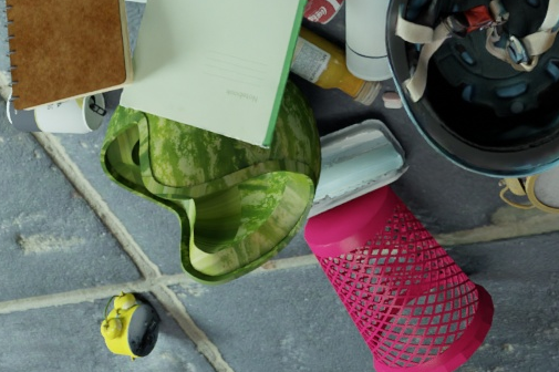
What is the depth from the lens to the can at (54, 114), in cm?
133.0
